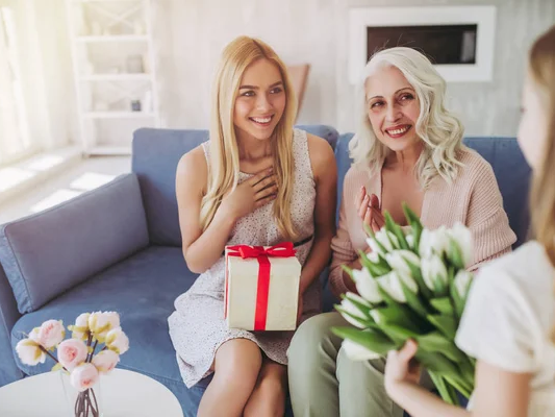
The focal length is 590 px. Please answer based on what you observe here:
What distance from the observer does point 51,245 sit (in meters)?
1.97

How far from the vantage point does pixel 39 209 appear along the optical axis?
3826mm

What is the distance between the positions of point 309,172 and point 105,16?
432 cm

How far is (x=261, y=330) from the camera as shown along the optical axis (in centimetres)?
165

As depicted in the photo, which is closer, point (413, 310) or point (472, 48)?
point (413, 310)

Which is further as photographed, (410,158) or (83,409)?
(410,158)

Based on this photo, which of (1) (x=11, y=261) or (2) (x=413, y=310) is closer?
(2) (x=413, y=310)

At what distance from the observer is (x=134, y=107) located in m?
5.37

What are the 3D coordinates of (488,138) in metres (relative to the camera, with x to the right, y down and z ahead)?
(0.73, -0.24, 2.01)

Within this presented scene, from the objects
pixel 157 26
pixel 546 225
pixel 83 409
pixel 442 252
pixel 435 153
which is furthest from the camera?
pixel 157 26

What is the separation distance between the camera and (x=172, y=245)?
2438 mm

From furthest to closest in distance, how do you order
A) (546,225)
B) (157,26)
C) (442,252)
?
(157,26) > (442,252) > (546,225)

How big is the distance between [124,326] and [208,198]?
1.57 ft

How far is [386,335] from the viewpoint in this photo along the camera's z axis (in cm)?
96

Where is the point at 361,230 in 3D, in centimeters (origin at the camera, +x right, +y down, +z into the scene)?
(25, 7, 174)

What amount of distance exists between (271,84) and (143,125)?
4.20 metres

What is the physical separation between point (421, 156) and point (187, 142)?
1027 mm

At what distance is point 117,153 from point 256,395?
4360 millimetres

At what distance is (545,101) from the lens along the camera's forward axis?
0.71 metres

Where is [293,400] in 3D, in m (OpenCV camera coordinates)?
(0.04, 0.49, 1.48)

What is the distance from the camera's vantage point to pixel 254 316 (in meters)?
1.53

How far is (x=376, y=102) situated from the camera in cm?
168

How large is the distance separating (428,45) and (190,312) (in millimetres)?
4104
